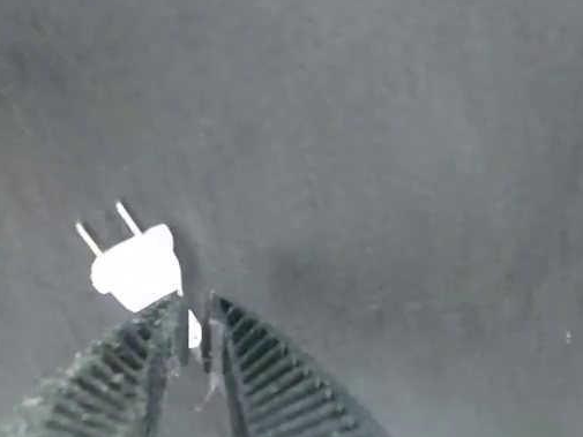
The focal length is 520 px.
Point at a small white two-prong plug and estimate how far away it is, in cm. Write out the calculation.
Pixel: (133, 269)
Opposite edges: (92, 267), (174, 243)
Apparent span = sqrt((174 - 92)^2 + (267 - 243)^2) = 85 px
True span ≈ 2.6 cm
Distance from the camera = focal length * true span / apparent span = 520 * 2.6 / 85 = 15.9 cm
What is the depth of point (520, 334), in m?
0.16
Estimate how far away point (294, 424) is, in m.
0.09
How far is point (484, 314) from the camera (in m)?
0.16
